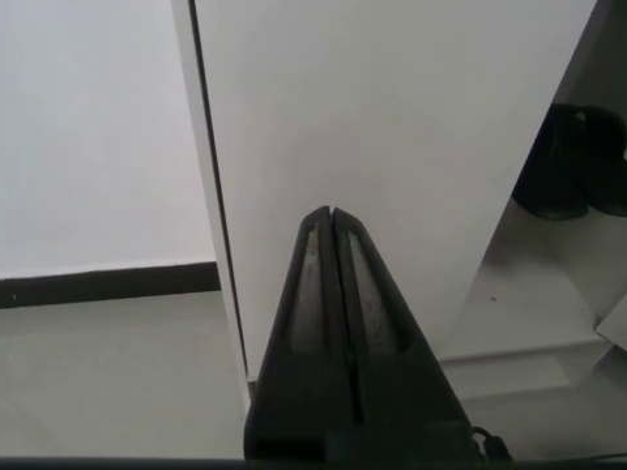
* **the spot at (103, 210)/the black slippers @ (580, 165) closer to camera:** the black slippers @ (580, 165)
